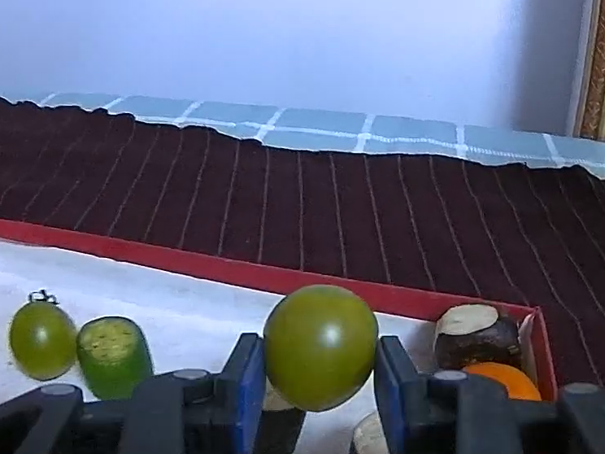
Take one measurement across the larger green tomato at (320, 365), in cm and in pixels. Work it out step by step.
Real size ≈ 3.0 cm
Edges: (320, 285), (320, 412)
Size in pixels = 412 - 285 = 127 px
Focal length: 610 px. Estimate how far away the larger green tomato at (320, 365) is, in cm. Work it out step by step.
Depth = focal length · real size / size in pixels = 610 · 3.0 / 127 = 14.4 cm
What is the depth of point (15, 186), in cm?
42.0
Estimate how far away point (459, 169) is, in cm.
46.7
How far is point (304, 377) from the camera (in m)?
0.132
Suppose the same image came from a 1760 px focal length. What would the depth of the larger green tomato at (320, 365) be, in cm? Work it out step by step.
Depth = focal length · real size / size in pixels = 1760 · 3.0 / 127 = 41.6 cm
